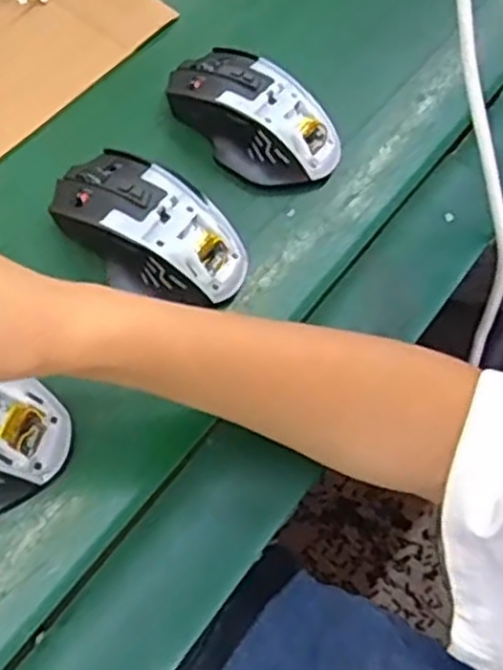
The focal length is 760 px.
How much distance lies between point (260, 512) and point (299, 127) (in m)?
0.229

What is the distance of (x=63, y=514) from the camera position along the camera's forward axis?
1.194 feet

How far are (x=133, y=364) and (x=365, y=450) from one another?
0.121 meters

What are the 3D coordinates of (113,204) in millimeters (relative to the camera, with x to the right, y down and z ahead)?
(-76, -72, 402)

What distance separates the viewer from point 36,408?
0.364 metres

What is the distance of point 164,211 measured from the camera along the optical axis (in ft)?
1.334

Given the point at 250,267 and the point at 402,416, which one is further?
the point at 250,267

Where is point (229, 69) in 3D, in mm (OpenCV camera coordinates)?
(-14, -167, 459)

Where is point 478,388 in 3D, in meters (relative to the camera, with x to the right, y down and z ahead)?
(0.104, 0.022, 0.379)

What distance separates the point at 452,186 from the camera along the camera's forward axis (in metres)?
0.480

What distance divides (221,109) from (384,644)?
1.098 feet

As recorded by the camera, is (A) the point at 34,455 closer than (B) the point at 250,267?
Yes

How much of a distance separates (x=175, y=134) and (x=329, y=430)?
22.7 cm

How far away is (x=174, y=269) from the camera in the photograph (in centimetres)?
40.1

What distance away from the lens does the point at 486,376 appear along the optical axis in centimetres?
38.5

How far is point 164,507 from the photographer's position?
14.46 inches

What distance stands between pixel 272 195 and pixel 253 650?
0.256 meters

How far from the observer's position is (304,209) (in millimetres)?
466

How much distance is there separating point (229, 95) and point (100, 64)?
10.8 centimetres

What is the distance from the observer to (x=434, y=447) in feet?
1.198
